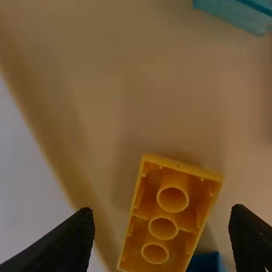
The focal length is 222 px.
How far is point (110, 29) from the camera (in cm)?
9.2
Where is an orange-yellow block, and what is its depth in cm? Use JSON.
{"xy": [171, 213], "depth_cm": 9.6}
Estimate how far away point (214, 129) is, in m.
0.102
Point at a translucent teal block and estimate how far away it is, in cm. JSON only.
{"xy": [253, 11], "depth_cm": 6.7}
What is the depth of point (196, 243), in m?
0.098
